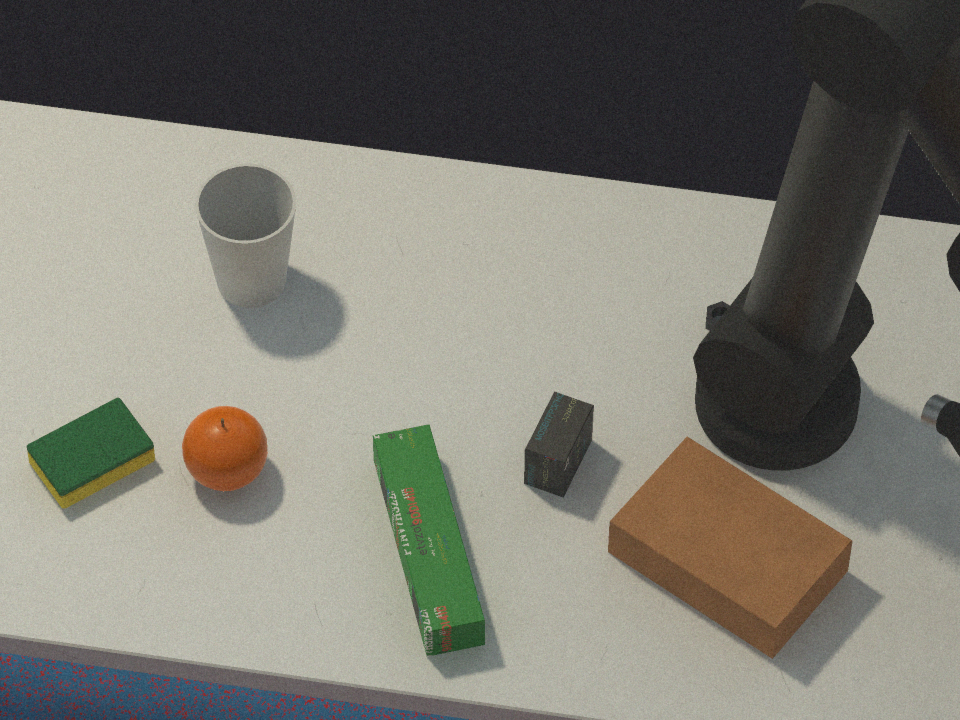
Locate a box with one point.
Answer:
(558, 444)

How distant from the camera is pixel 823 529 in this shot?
3288mm

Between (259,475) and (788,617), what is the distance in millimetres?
482

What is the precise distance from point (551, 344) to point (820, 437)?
26.4cm

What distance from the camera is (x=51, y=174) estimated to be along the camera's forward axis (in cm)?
356.9

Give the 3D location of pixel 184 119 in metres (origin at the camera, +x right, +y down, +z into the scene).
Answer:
(-0.302, -0.246, 3.977)

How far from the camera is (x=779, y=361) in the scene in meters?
3.270

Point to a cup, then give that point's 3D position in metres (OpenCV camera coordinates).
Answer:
[247,231], at (-0.209, -0.115, 3.493)

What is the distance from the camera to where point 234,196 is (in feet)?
11.341

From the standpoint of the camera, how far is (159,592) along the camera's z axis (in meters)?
3.308

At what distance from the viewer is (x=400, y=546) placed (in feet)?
10.850

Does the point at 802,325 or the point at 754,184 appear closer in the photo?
the point at 802,325

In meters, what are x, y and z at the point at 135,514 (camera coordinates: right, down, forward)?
(-0.297, 0.133, 3.354)

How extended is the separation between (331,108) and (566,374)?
59.6 cm

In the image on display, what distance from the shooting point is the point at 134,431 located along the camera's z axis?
132.74 inches

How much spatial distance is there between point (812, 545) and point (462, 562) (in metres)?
0.295

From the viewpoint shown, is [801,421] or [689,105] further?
[689,105]

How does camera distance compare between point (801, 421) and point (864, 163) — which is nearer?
point (864, 163)

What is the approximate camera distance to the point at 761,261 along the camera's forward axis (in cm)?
322.9
